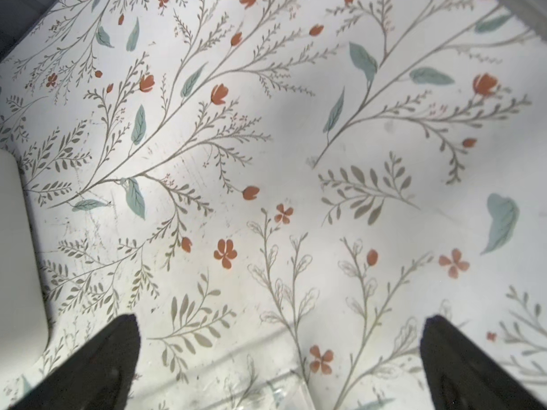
[INFO] lateral gap to the rack located at column 285, row 407: Right: 0.2 in
[INFO] axial distance tip to the rack located at column 285, row 407: 1.0 in
